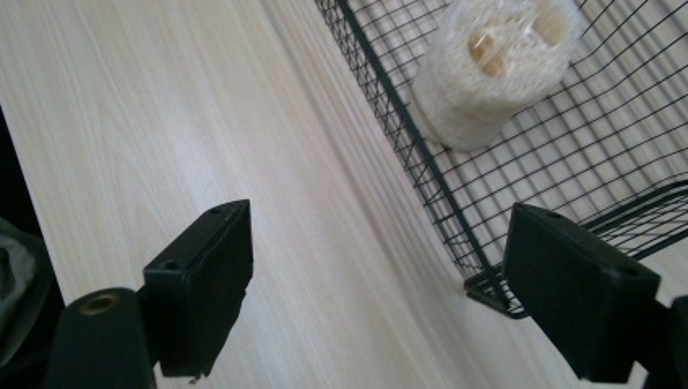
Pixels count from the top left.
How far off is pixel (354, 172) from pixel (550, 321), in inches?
~6.5 inches

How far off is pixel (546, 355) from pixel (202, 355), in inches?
~8.4 inches

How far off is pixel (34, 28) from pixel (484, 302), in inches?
~14.7 inches

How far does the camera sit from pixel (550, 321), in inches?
Pixel (550, 321) sits about 3.2 inches away.

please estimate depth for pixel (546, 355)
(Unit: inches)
The depth is 8.2 inches.

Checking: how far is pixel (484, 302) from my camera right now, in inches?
7.2 inches, roughly.

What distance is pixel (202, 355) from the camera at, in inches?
I'd say 2.7 inches.

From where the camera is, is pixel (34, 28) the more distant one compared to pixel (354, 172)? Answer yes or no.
Yes.

